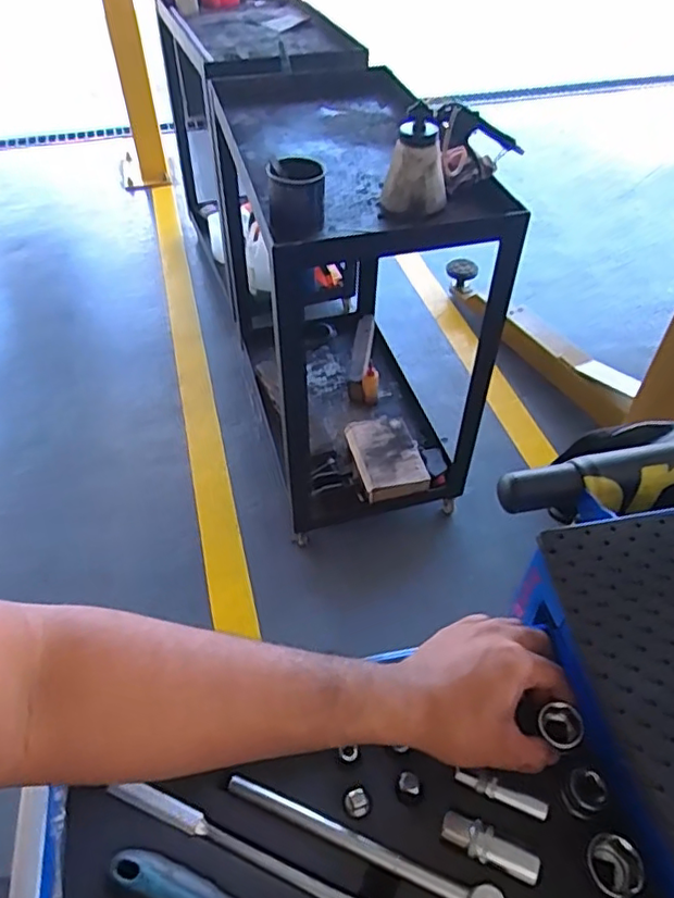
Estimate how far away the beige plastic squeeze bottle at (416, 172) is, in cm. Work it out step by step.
Edges: (419, 113), (423, 217)
Real size ≈ 20.0 cm
Size in pixels = sqrt((423 - 419)^2 + (217 - 113)^2) = 104 px
Focal length ≈ 630 px
Depth = focal length * real size / size in pixels = 630 * 20.0 / 104 = 121.2 cm
